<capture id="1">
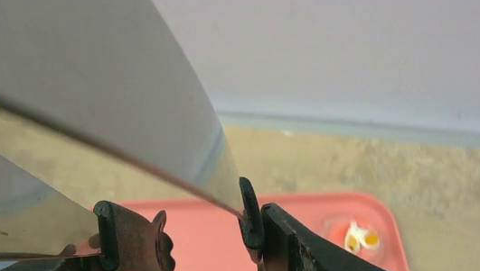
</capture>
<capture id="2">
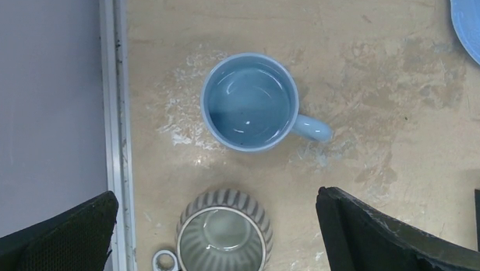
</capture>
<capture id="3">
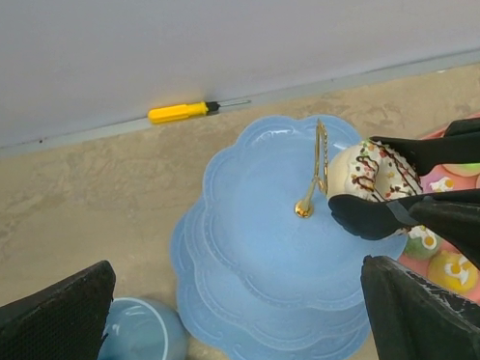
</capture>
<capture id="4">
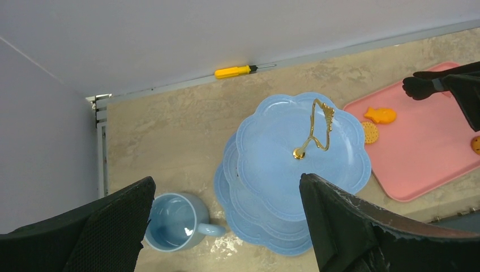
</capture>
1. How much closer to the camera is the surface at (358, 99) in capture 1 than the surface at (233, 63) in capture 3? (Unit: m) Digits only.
0.114
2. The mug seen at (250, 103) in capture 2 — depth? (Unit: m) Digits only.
0.369
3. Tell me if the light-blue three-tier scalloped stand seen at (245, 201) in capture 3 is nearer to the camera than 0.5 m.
Yes.
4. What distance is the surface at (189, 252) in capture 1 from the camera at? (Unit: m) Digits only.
0.354
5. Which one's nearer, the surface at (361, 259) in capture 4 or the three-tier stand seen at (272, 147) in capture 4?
surface at (361, 259) in capture 4
